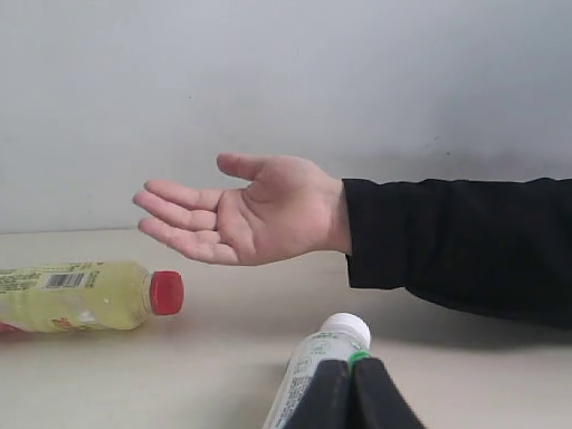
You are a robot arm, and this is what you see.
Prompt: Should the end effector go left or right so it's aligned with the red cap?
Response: left

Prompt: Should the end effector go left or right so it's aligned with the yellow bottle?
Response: left

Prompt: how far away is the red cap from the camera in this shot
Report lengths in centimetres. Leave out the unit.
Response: 49.6

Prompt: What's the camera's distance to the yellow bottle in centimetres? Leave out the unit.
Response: 47.9

